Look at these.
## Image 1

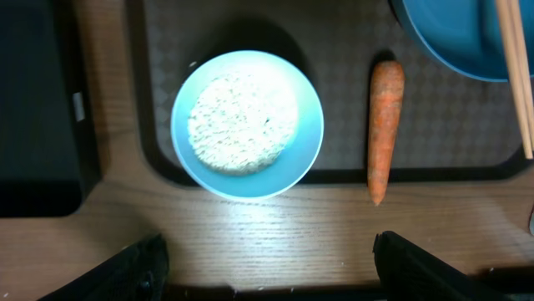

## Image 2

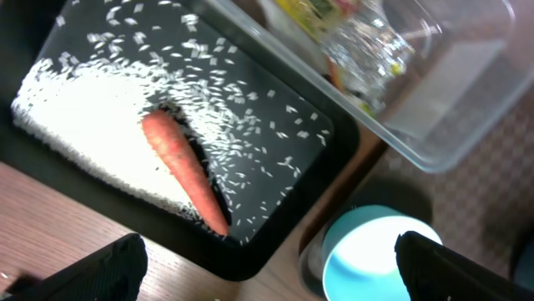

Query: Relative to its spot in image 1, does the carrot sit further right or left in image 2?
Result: Left.
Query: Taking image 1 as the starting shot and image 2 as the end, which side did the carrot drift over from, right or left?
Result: Right.
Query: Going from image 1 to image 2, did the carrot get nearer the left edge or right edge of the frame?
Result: Left edge.
